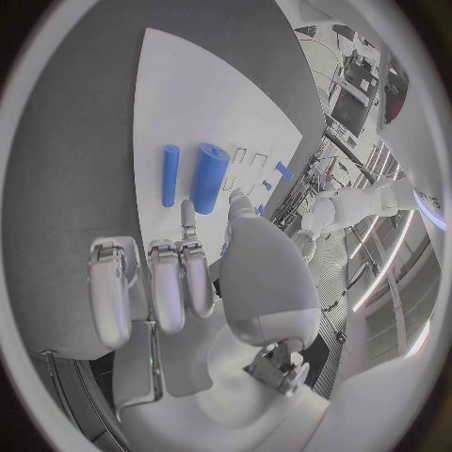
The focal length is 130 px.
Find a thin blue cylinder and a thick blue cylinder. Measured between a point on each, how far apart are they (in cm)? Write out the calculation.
Thin blue cylinder: pixel (169, 173), depth ~ 10.8 cm
Thick blue cylinder: pixel (210, 178), depth ~ 12.2 cm
Gap across the image ~ 3.7 cm
Depth gap = 12.2 - 10.8 = 1.4 cm
Distance = sqrt(gap across the image**2 + depth gap**2) = sqrt(3.7**2 + 1.4**2) = 4.0 cm
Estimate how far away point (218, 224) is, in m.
0.264
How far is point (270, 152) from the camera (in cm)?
21.8
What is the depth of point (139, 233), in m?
0.138
